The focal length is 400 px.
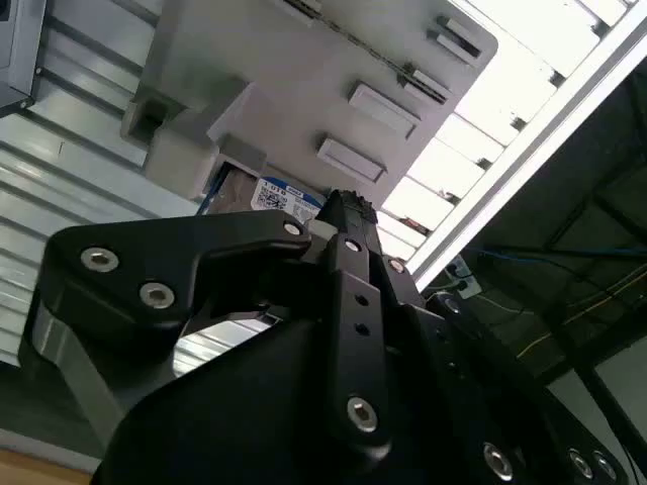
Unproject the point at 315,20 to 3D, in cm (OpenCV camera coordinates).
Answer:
(-0.4, -15.2, 27.5)

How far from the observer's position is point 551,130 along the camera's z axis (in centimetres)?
32.1

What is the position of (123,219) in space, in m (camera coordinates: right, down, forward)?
(-0.186, -0.020, 0.375)

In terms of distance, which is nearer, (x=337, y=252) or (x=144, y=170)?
(x=337, y=252)

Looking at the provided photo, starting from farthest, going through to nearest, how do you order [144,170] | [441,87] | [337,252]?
[441,87], [144,170], [337,252]

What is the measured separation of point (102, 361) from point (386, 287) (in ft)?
0.244

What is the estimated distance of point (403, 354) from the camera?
9.3 centimetres

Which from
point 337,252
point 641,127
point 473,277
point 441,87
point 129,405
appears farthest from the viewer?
point 473,277

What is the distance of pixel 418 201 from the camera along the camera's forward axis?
1.172ft

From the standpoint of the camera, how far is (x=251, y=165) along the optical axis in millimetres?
301

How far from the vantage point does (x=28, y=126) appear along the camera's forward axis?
328 millimetres

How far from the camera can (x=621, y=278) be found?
135.2 centimetres

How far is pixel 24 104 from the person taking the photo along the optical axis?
0.987ft

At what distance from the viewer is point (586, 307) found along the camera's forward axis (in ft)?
4.609

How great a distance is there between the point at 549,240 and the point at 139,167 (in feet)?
4.284

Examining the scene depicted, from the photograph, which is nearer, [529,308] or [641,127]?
[641,127]

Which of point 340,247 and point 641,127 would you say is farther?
point 641,127

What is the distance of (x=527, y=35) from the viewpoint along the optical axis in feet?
0.933

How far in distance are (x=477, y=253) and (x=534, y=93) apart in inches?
42.93

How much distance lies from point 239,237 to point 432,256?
0.320 metres

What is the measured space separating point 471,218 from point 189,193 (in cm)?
26.4

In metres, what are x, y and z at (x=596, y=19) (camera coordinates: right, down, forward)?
(0.193, -0.155, 0.278)

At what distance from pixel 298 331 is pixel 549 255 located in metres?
1.434
